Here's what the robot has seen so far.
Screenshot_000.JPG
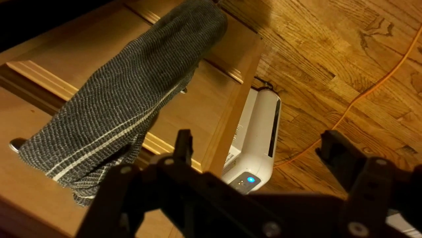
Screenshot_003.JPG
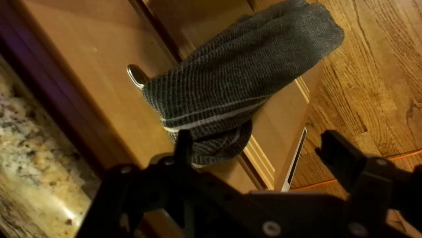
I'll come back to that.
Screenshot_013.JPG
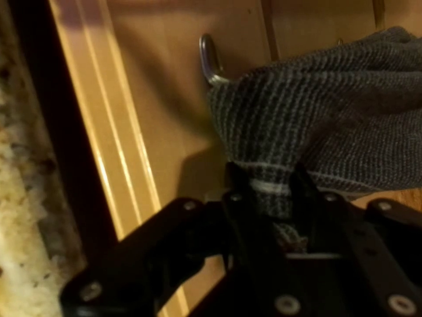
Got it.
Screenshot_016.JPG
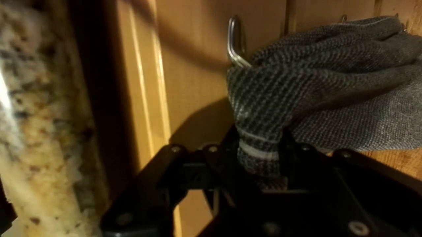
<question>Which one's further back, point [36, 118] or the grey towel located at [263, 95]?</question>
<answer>grey towel located at [263, 95]</answer>
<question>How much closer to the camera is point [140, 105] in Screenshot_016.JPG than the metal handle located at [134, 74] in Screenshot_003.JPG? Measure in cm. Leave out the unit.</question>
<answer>9.8</answer>
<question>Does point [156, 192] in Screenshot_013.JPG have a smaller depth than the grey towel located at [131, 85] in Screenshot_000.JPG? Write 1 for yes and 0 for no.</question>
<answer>1</answer>
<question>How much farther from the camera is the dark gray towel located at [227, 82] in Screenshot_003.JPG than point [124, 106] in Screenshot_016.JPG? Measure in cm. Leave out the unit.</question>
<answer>10.9</answer>
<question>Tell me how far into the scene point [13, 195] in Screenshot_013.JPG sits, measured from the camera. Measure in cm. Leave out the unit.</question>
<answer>10.3</answer>
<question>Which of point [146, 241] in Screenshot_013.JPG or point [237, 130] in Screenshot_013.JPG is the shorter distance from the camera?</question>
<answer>point [146, 241] in Screenshot_013.JPG</answer>
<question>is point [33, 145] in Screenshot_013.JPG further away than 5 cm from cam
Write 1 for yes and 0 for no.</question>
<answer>1</answer>
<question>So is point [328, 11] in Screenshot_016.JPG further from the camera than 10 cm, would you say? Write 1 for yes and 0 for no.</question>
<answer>1</answer>
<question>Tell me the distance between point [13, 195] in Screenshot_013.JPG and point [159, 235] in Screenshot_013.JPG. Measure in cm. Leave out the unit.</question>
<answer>4.9</answer>
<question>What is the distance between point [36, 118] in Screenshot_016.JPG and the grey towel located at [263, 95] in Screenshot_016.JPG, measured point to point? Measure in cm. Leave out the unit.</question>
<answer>10.9</answer>
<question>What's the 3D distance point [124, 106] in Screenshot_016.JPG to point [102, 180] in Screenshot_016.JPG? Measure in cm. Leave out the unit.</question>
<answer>4.5</answer>
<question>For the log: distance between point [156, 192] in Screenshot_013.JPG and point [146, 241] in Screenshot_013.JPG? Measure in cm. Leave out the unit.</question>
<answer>6.8</answer>
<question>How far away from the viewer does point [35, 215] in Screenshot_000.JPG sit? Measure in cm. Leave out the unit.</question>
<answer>25.1</answer>
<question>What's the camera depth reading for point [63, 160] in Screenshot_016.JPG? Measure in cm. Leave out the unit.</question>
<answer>8.8</answer>
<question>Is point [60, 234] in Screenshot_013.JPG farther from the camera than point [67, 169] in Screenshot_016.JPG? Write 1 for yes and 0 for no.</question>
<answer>1</answer>
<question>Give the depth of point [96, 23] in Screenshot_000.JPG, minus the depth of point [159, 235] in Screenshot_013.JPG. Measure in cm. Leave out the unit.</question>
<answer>37.1</answer>
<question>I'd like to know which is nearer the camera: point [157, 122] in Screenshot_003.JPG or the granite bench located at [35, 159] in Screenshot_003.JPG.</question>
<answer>granite bench located at [35, 159] in Screenshot_003.JPG</answer>
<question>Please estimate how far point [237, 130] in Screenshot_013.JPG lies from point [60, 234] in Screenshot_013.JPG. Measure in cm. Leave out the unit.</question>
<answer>8.9</answer>
